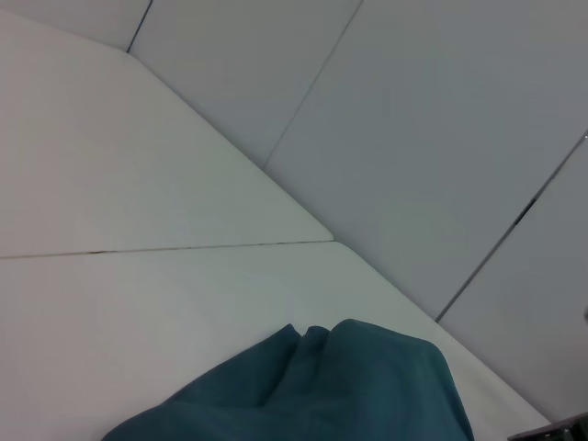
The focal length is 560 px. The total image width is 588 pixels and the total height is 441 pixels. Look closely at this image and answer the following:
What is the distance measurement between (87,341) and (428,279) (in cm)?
55.2

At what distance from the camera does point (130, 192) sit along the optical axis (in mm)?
605

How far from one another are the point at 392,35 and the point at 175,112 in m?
0.379

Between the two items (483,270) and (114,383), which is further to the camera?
(483,270)

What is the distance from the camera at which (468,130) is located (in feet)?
2.561

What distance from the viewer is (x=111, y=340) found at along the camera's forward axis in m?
0.392

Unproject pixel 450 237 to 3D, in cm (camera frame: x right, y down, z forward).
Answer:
(23.1, 1.9, 79.6)

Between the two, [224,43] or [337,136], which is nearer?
[337,136]

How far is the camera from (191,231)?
606 mm

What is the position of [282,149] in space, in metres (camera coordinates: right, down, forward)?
(-0.009, -0.128, 0.949)

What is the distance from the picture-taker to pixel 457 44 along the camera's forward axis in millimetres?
786

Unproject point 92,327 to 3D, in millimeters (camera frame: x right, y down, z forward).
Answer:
(-136, 72, 392)

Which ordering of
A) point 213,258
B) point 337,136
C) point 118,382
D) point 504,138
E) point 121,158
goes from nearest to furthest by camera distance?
point 118,382 → point 213,258 → point 121,158 → point 504,138 → point 337,136

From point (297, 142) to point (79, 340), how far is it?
0.617m

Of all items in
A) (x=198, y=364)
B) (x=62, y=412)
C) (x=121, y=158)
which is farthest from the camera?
(x=121, y=158)

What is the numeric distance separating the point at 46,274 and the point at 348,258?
491 millimetres

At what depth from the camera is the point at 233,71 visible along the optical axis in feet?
3.273

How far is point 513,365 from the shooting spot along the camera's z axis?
2.476ft

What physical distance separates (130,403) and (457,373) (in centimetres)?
45.8

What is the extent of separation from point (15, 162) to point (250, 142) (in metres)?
0.505

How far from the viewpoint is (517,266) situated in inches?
29.50

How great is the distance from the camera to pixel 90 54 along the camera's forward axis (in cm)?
96.1
